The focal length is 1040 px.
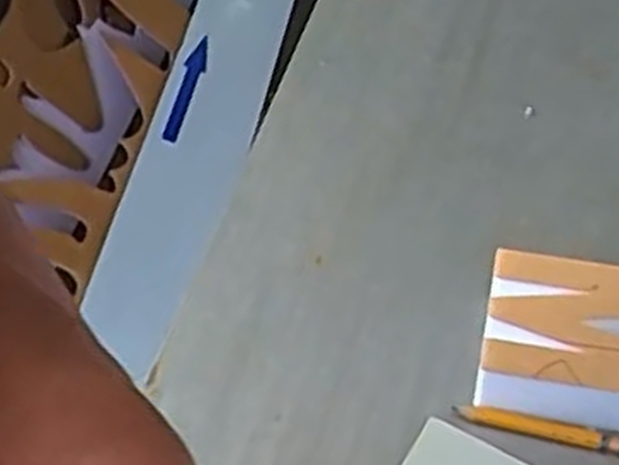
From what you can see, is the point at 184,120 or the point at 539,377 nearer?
the point at 539,377

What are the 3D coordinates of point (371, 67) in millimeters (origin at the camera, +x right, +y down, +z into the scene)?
(39, -105, 654)

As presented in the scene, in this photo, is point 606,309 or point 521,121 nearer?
point 606,309

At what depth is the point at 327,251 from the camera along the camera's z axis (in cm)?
58.7

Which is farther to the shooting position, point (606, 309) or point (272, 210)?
point (272, 210)

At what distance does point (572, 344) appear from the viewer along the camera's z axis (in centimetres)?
49.3

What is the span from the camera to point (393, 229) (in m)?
0.598

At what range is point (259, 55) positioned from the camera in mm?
1720

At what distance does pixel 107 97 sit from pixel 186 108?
13.7cm

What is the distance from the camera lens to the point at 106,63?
157.0cm

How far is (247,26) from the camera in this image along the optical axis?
5.696 feet

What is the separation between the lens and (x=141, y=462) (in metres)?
0.263

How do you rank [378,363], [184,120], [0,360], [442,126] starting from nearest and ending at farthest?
[0,360] < [378,363] < [442,126] < [184,120]

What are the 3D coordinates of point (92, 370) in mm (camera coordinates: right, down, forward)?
(-57, 36, 284)

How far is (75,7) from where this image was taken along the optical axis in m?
1.551

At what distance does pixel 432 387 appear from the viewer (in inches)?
20.85

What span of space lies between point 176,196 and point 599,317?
111.8 cm

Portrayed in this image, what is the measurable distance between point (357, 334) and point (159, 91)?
3.695ft

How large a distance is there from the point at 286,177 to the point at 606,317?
0.205m

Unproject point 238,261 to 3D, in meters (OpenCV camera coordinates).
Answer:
(-0.038, 0.015, 0.574)

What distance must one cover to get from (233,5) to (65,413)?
4.970 feet

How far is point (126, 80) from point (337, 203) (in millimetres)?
1053

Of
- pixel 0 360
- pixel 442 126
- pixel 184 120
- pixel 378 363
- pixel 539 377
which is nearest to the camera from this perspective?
pixel 0 360
